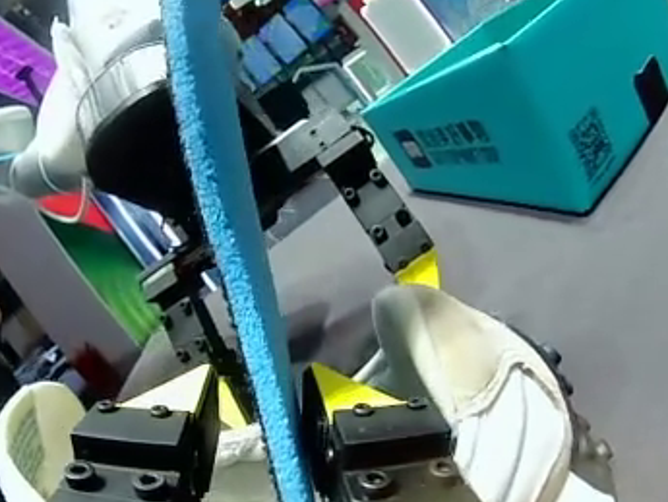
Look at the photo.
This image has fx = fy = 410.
Please compute the straight-line distance between point (334, 47) and point (2, 121). In mm, please. Digits only.
Answer:
7644
What's the range from the camera to point (475, 43)? In mm, please. Digits only.
Answer:
602
Say the depth of point (275, 59). In mm, please. Digits only.
Answer:
7131
What's the camera's distance to point (421, 115)? In mm, please. Digits only.
Answer:
414
Work out how far point (2, 121) is from the camera's viewpoint. In mm, please. Digits only.
Answer:
451
How far is point (343, 31) from me, looking through this camera? In mm, please. Digits only.
Answer:
7077
